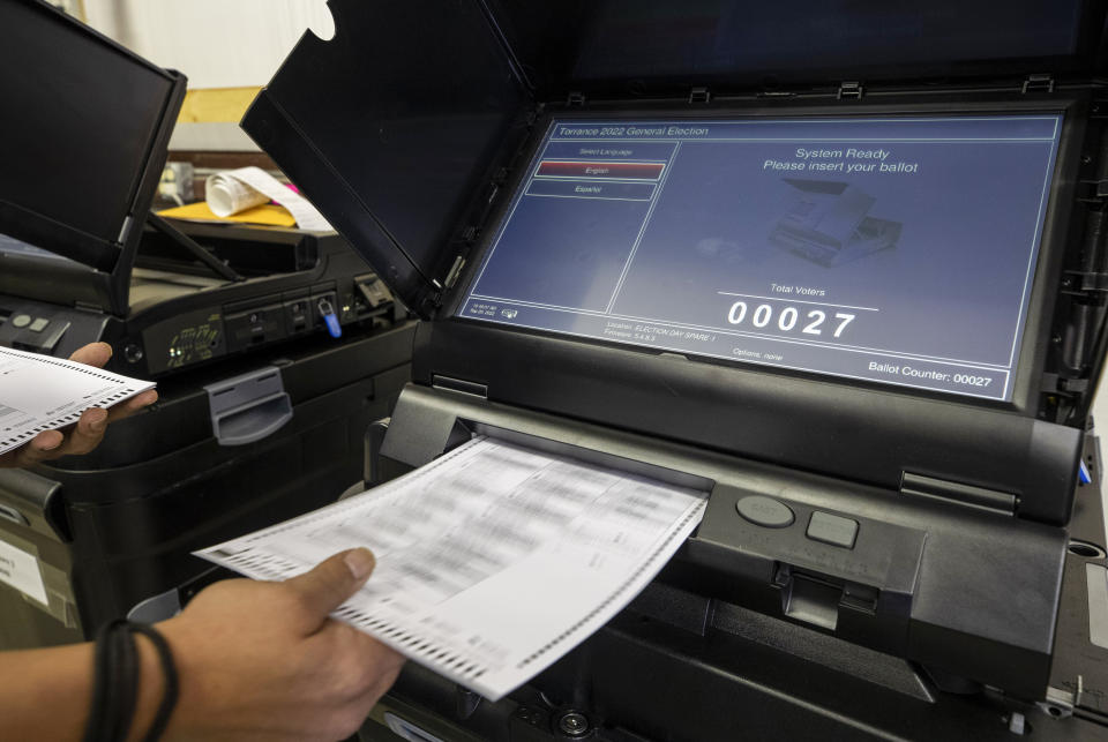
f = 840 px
The gray plastic latch @ x=248, y=406 sits 894 mm from the camera.
From the lens, the printed ballot paper @ x=488, y=556 is about 509 mm away.
The depth of the machine screen @ x=786, y=244 is 592 mm.
In the real scene, the printed ballot paper @ x=488, y=556 and the machine screen @ x=786, y=244 are separated by 299 mm, point to point.
Weighing the spot at x=548, y=111 against the spot at x=950, y=53 for camera distance, the nearer is the spot at x=950, y=53.
Along the camera's viewing axis, the spot at x=588, y=35 is 689 mm out.
The range from the camera to the spot at x=591, y=1 is 666 mm.
The distance of the spot at x=548, y=111 from the gray plastic latch @ x=248, y=406 is about 444 mm.
